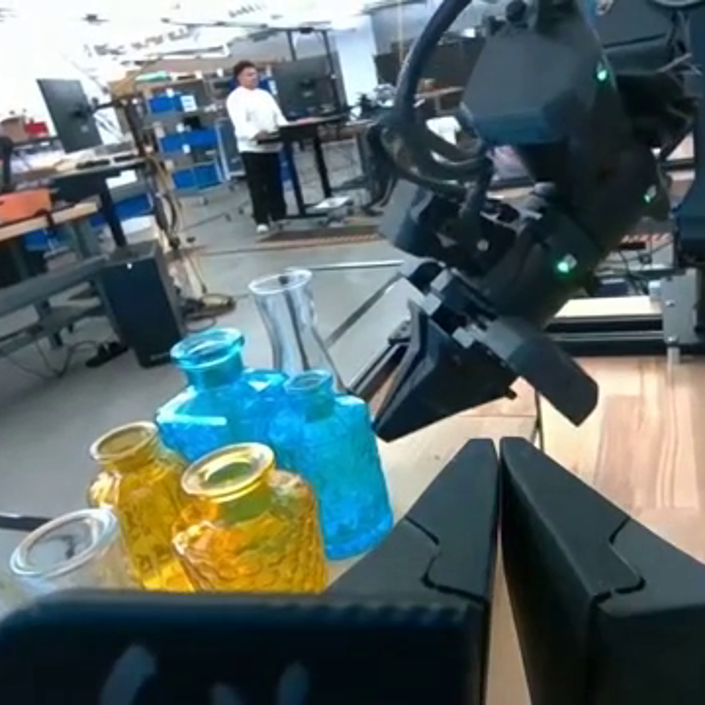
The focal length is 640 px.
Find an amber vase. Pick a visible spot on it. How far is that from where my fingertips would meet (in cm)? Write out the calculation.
Where the fingertips would meet: pixel (503, 470), depth ≈ 11.0 cm
Amber vase: pixel (247, 529), depth ≈ 30.4 cm
Forward = object depth − fingertip depth = 30.4 − 11.0 = 19.4 cm
Right of the fingertips ≈ -10.4 cm
Down from the fingertips ≈ 6.3 cm
Straight-line distance = √(forward² + right² + down²) = √(19.4² + (-10.4)² + 6.3²) = 22.9 cm
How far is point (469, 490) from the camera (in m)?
0.082
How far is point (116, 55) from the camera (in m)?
4.211
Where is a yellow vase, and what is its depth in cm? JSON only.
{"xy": [134, 488], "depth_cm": 32.2}
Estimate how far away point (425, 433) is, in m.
0.512
